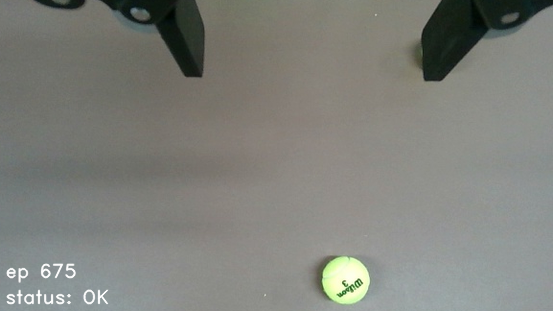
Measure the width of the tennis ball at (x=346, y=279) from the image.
7.0 centimeters

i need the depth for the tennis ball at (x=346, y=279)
52.2 centimeters

